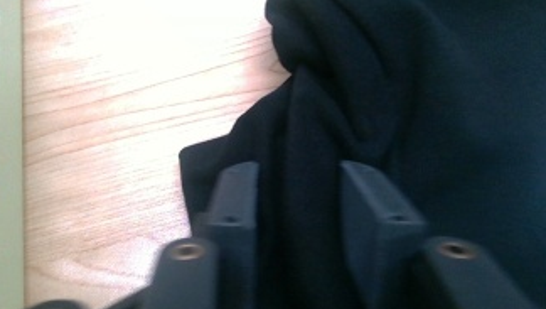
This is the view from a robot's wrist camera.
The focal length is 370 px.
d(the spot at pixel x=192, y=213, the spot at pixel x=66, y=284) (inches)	1.8
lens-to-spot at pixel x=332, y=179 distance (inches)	3.8
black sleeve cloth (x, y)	x=314, y=122
